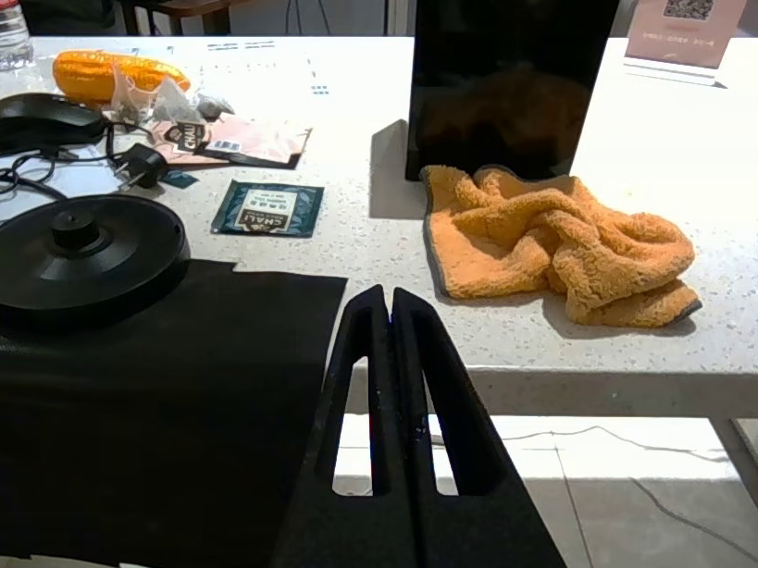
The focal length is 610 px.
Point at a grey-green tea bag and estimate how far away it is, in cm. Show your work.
Position in the image: (264, 206)
Endpoints: (220, 206), (317, 211)
Size in pixels = √((317 - 220)² + (211 - 206)²) = 97 px
Real size ≈ 6.9 cm
Depth = focal length · real size / size in pixels = 610 · 6.9 / 97 = 43.4 cm
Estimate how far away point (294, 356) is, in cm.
31.2
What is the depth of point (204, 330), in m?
0.322
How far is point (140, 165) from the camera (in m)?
0.445
